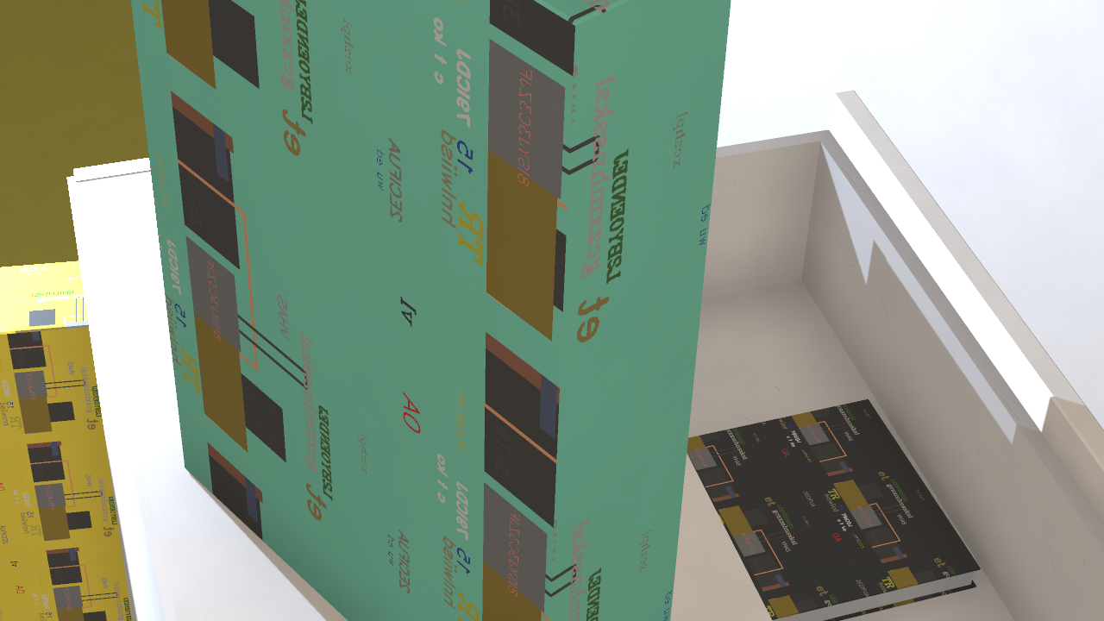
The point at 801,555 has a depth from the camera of 93.4 cm.
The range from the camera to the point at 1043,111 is 125.5 cm.
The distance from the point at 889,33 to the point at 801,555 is 48.9 cm.
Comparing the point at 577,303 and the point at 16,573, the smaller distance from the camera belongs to the point at 577,303.
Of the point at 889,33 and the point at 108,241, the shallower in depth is the point at 108,241.
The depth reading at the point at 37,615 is 116.8 cm.
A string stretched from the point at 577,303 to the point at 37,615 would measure 69.7 cm.
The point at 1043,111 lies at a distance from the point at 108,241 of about 60.1 cm.
